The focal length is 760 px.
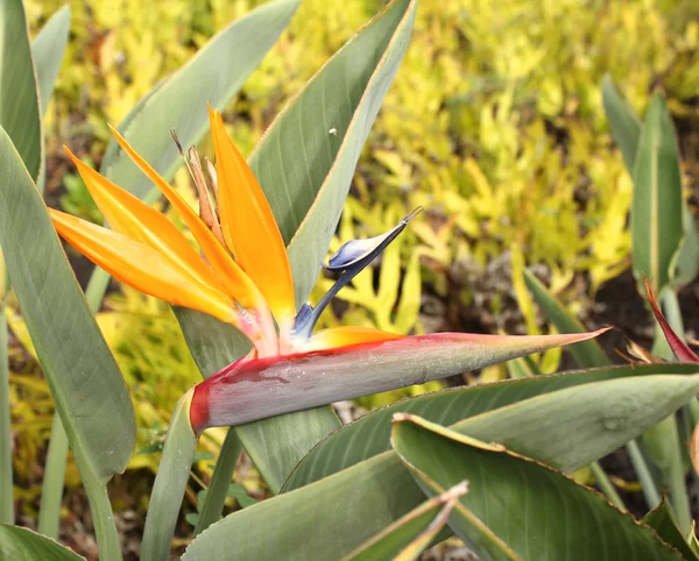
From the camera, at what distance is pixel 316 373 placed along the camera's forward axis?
454 mm

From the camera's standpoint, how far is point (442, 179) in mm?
1711

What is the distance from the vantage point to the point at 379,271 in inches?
64.1

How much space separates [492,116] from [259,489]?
1.27 meters

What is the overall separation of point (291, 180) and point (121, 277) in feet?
0.67

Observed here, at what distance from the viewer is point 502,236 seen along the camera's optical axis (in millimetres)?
1545

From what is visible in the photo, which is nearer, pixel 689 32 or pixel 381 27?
pixel 381 27

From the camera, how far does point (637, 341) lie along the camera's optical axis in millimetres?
1511

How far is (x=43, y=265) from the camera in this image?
1.47ft

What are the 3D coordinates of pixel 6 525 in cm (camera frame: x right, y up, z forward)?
(-21, -15, 48)

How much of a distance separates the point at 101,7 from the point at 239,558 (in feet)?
6.60

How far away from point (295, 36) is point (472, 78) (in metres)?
0.57

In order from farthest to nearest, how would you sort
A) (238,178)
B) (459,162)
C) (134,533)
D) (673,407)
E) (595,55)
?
(595,55) > (459,162) > (134,533) > (238,178) > (673,407)

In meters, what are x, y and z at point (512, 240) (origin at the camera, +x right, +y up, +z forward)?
(0.33, 0.08, 1.53)

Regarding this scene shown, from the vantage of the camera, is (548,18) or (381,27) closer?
(381,27)

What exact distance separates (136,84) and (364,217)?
0.69 m

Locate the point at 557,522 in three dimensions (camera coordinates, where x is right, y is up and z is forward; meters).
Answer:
(0.12, -0.13, 0.42)

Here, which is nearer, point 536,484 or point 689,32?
point 536,484

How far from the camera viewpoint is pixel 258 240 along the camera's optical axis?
0.46 metres

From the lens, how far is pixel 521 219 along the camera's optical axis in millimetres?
1571

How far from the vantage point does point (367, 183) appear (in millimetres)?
1838

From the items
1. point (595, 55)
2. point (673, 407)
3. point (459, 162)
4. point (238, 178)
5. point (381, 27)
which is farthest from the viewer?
point (595, 55)

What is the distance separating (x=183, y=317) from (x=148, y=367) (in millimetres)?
737
